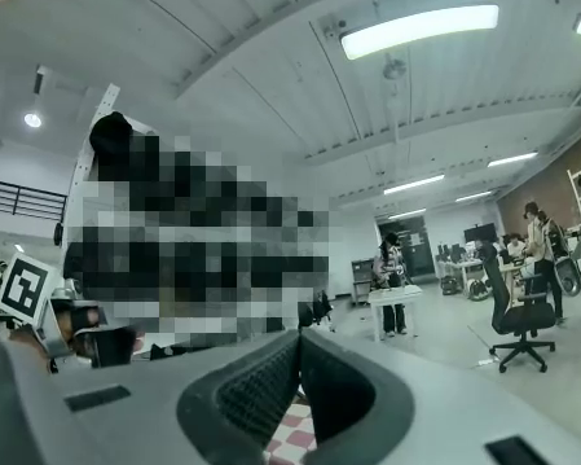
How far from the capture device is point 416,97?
68.25 inches

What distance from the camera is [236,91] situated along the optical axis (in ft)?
5.251

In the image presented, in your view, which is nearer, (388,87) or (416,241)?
(388,87)

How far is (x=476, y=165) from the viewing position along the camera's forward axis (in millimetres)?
3106

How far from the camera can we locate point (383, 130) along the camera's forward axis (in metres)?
2.335

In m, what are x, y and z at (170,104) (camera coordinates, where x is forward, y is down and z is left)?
(1.554, -1.245, 1.183)

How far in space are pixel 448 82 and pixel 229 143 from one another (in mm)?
2698

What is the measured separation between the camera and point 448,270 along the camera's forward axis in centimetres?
408.9

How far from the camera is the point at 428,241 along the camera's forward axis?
4335 millimetres

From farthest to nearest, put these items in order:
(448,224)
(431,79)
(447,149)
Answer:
1. (448,224)
2. (447,149)
3. (431,79)

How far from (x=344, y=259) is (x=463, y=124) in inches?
151.59

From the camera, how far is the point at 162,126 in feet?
5.858

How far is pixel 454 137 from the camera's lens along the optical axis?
2411 millimetres

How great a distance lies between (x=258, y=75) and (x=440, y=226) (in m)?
5.091

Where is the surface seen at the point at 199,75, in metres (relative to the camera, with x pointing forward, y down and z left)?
(1.217, -1.213, 0.716)

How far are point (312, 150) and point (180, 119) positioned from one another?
1.779m

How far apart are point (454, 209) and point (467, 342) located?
12.401ft

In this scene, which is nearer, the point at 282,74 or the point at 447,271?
the point at 282,74

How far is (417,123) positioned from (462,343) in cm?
283.9

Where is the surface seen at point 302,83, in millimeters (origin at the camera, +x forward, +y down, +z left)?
(1610, -1427, -96)

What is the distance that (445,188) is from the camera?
4209 mm

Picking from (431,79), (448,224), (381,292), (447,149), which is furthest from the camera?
(448,224)

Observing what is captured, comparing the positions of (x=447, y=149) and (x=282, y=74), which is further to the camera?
(x=447, y=149)
